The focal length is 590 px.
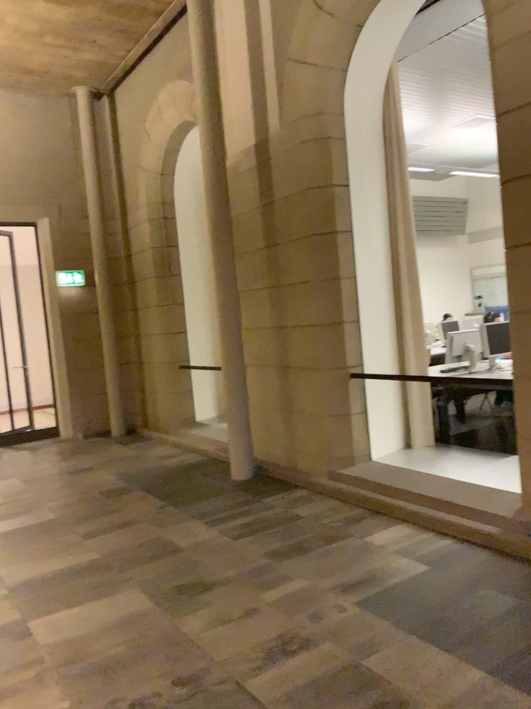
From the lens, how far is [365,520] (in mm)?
4113

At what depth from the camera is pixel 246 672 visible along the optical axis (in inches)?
95.7

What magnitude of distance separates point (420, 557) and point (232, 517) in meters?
1.48

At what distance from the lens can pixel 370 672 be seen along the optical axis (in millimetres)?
2361

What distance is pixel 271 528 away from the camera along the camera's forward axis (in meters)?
4.07

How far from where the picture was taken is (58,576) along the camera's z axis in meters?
3.57

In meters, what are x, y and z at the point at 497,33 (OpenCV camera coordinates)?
(1.35, -1.81, 3.41)

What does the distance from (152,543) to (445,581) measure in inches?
76.0

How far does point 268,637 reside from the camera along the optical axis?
2689 mm

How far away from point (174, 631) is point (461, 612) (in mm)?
1361

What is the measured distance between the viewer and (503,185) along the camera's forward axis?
351 cm

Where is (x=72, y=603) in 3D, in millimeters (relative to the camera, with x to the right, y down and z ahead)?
(-1041, 1388, 3189)

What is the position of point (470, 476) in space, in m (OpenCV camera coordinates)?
(1.52, 0.95, 4.35)

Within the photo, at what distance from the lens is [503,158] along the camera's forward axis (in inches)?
138

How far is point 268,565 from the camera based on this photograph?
3.48 m
